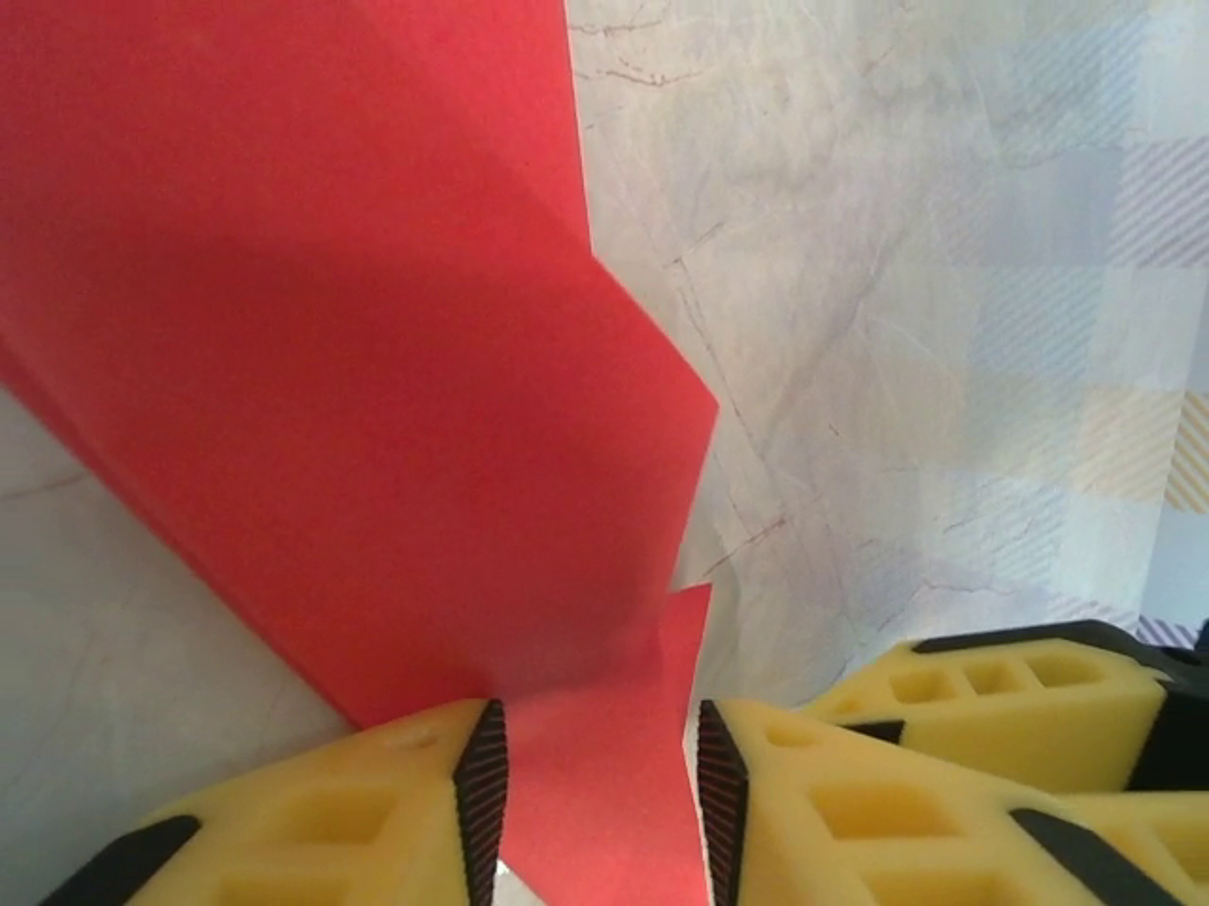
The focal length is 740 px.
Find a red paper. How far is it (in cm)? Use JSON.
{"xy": [299, 316], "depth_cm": 6.9}
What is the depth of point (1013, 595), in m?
0.268
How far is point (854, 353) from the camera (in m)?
0.150
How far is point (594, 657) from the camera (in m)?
0.107
